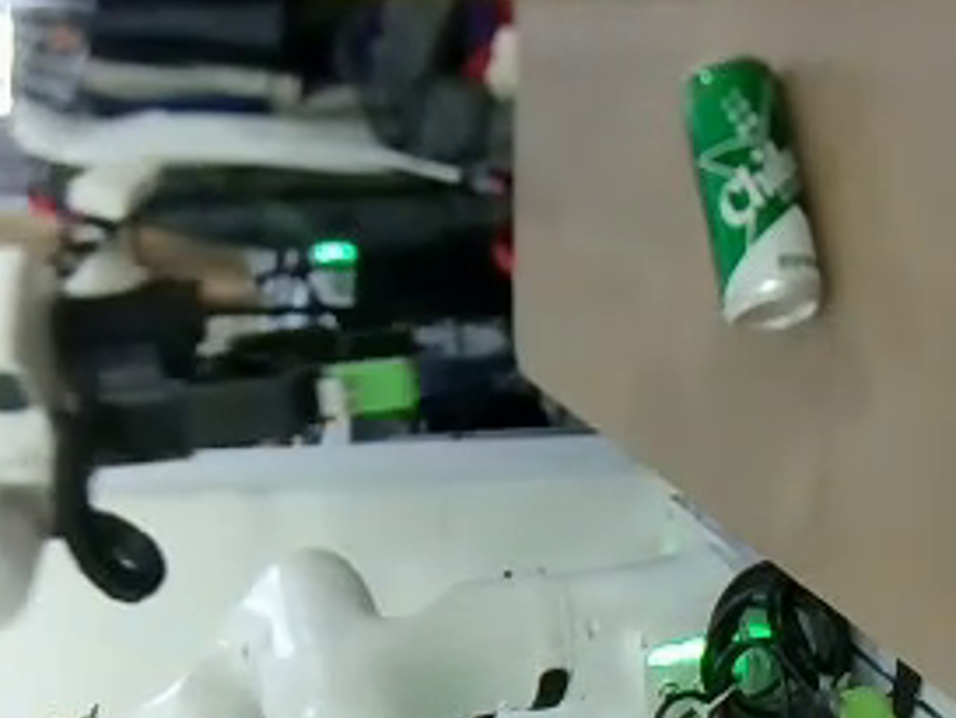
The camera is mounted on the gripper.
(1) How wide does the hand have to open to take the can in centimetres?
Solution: Approximately 5.0 centimetres.
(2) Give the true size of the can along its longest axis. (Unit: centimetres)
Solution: It's about 14.1 centimetres long.
